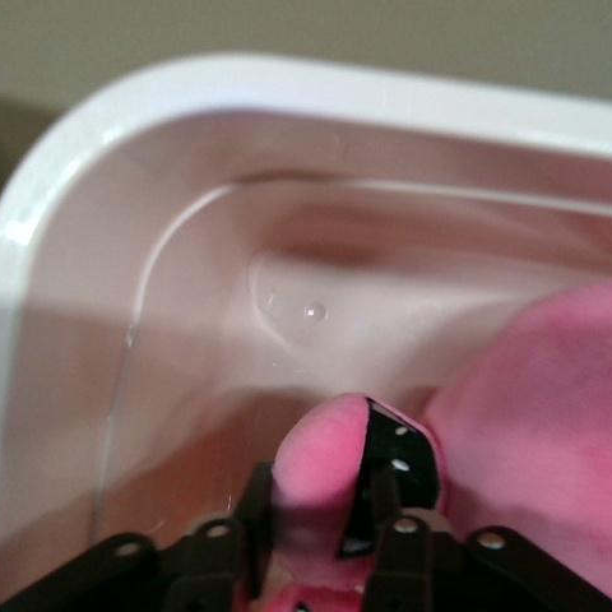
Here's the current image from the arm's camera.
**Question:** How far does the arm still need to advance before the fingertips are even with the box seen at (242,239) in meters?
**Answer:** 0.049 meters

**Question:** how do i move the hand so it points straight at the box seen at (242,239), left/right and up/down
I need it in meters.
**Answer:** Left: 0.036 meters, up: 0.083 meters

